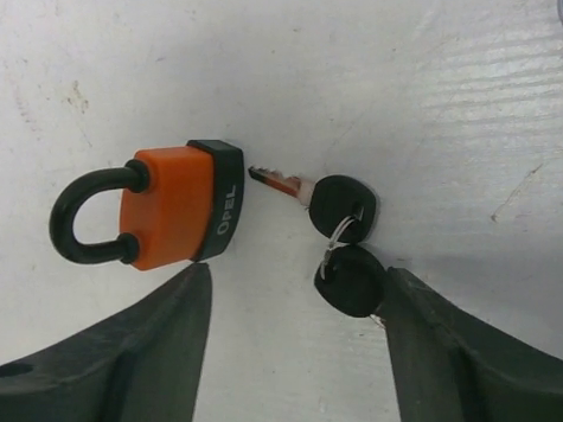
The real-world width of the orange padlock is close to 4.0 centimetres.
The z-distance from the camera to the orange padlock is 17.5 centimetres.
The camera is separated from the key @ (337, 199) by 17.4 centimetres.
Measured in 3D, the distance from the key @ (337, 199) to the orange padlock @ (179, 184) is 5.4 centimetres.
